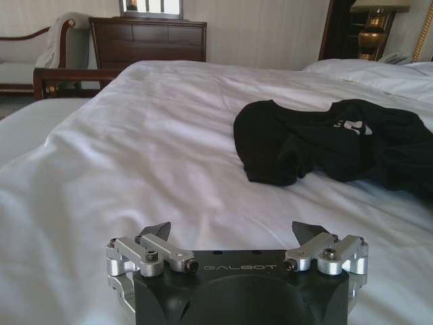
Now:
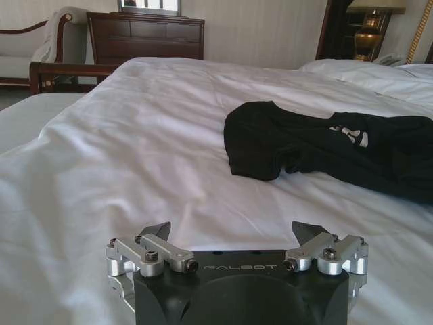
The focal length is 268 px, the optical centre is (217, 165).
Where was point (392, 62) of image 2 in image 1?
[397, 61]
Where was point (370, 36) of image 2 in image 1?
[374, 35]
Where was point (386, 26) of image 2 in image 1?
[390, 24]
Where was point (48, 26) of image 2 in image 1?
[51, 32]
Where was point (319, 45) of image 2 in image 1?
[322, 45]
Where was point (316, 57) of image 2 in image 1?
[320, 58]
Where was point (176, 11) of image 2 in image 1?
[177, 15]
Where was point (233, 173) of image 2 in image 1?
[249, 180]
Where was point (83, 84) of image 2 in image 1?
[86, 89]
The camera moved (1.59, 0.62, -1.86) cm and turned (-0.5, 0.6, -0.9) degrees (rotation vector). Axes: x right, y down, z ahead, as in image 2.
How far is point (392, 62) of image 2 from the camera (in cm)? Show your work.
Match in image 1: (397, 61)
Lens distortion: small
Without the rotation = (397, 61) rotated by (0.5, -0.6, 0.9) degrees = (395, 62)
Parallax in x = 395 - 392 = 3 px, too small to triangulate
Depth by eye ≈ 203.4 cm
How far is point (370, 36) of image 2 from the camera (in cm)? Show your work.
Match in image 1: (374, 35)
Lens distortion: small
Without the rotation = (374, 35) rotated by (0.5, -0.6, 0.9) degrees = (373, 35)
Parallax in x = 373 - 370 = 3 px, too small to triangulate
Depth by eye ≈ 222.7 cm
